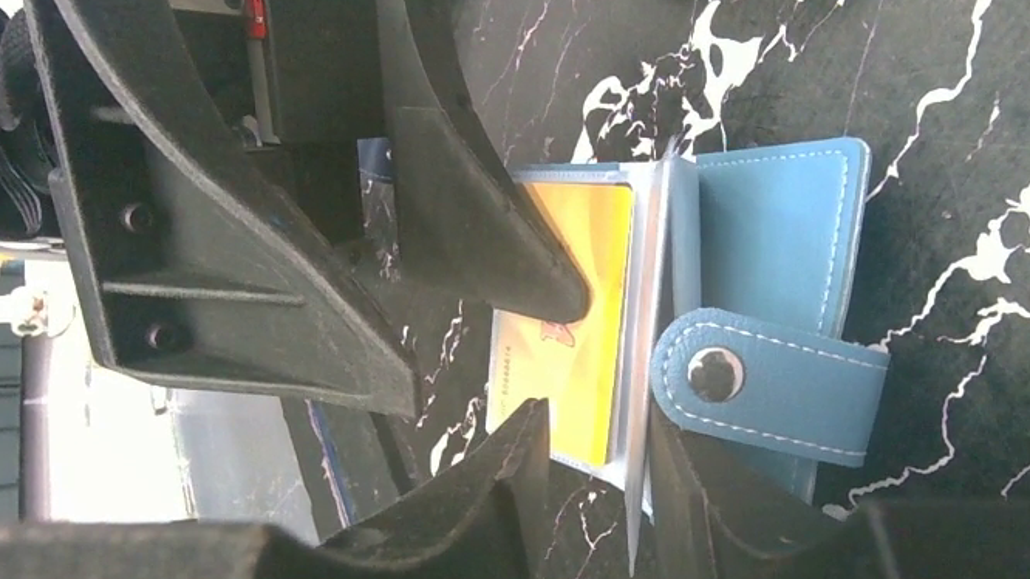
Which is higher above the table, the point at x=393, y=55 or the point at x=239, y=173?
It's the point at x=239, y=173.

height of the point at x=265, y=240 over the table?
Its height is 108 millimetres.

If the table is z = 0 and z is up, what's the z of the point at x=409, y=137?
Its height is 55 millimetres.

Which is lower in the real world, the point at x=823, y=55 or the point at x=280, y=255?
It's the point at x=823, y=55.

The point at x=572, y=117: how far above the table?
It's 0 millimetres up.

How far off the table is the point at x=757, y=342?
It's 46 millimetres up.

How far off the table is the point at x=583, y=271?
Its height is 20 millimetres.

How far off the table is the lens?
It's 147 millimetres up.

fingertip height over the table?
The tips are 55 millimetres up.

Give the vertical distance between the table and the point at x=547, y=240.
Its height is 28 millimetres.

